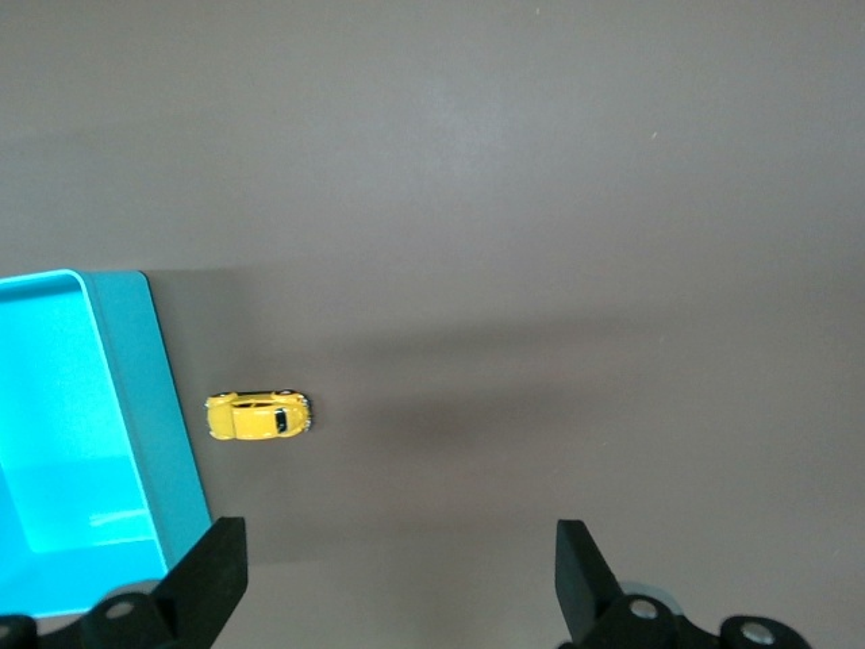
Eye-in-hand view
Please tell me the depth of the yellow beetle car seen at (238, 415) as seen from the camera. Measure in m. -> Around 0.527 m.
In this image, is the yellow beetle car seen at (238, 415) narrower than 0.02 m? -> No.
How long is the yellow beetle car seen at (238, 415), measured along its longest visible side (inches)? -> Around 4.1 in.
